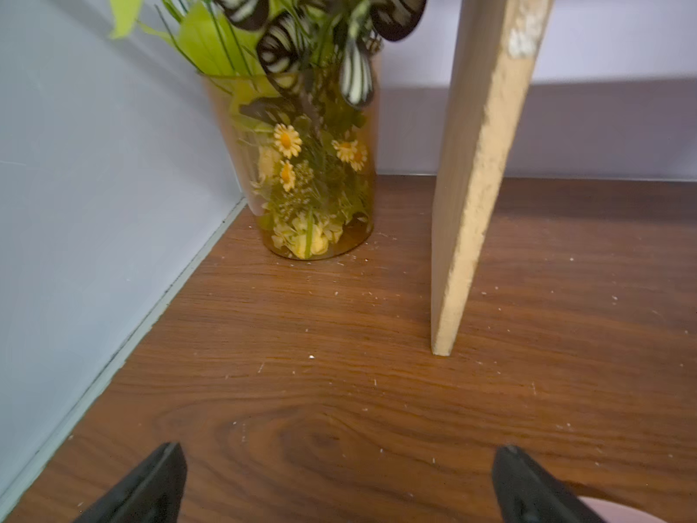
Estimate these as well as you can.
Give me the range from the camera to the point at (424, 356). Roughly 23 centimeters.
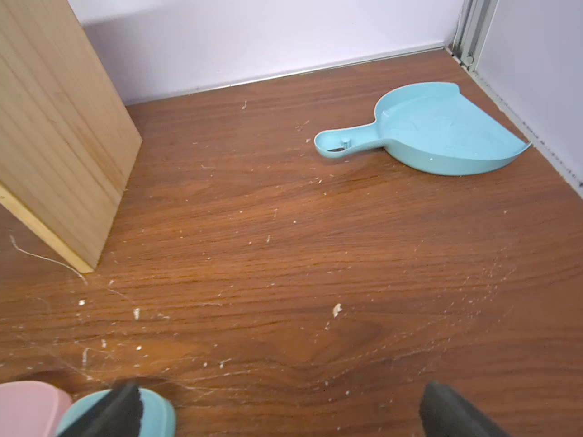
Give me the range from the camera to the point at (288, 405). Roughly 20 centimeters.
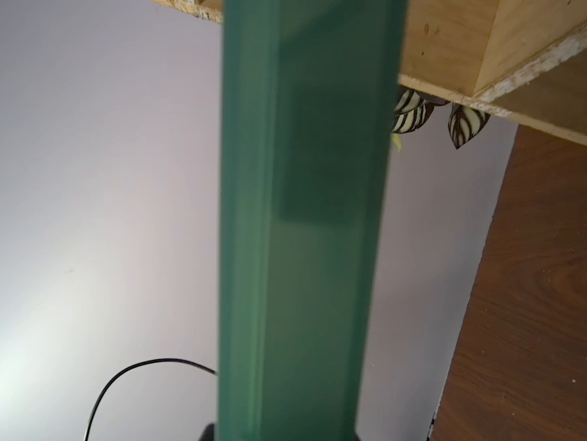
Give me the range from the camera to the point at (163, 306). Roughly 55 centimeters.
